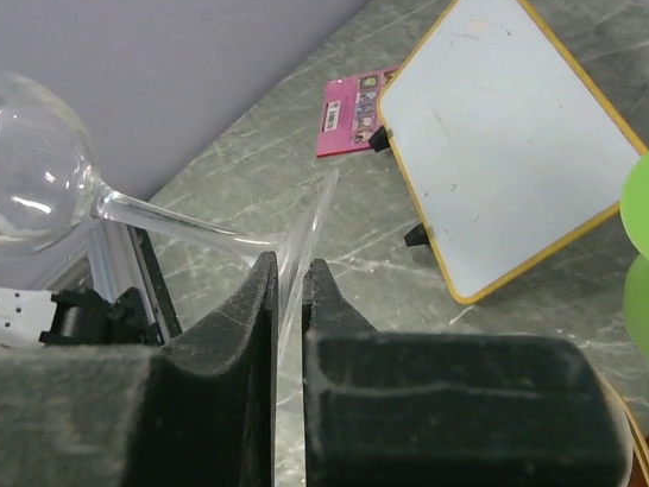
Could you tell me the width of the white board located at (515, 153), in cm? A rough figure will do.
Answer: Roughly 21 centimetres.
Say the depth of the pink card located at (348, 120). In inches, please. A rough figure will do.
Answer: Roughly 26 inches.
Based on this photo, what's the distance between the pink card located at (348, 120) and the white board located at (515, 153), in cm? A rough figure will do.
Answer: Roughly 29 centimetres.
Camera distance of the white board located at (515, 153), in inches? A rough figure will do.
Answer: Roughly 17 inches.
